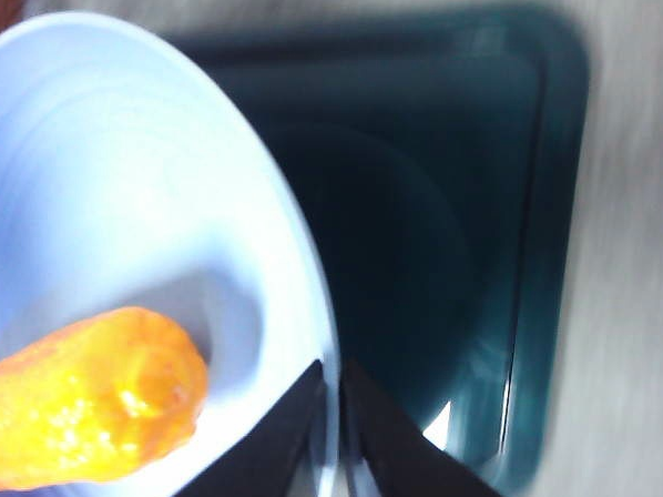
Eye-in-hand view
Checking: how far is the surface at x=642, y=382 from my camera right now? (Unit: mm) 150 millimeters
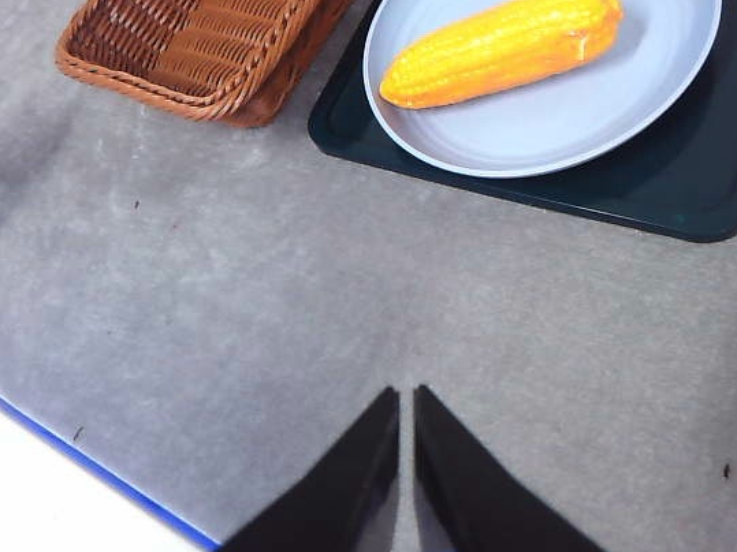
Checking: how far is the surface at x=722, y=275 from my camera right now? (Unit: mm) 276 millimeters
